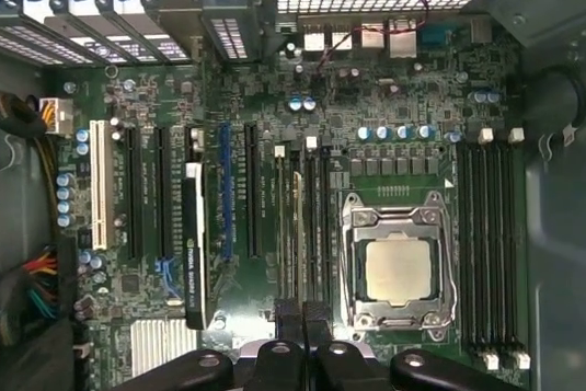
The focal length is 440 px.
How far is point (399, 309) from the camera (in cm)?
28.9
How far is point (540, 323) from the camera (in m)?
0.29
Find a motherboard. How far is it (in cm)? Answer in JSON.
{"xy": [352, 182], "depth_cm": 29.7}
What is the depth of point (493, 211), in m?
0.29
